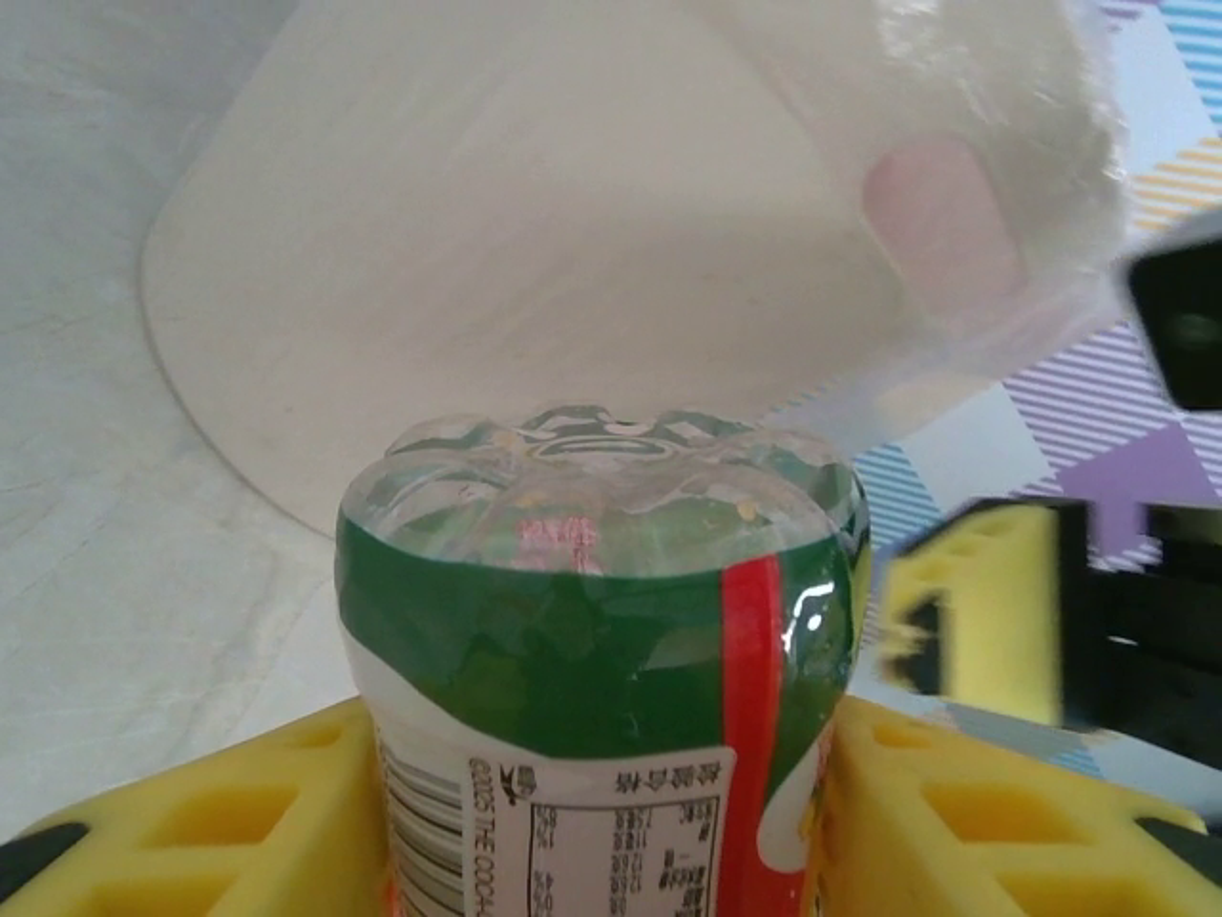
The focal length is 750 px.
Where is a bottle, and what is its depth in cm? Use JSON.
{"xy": [600, 612], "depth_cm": 6.0}
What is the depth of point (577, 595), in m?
0.060
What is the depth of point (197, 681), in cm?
25.0
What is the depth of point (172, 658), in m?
0.247
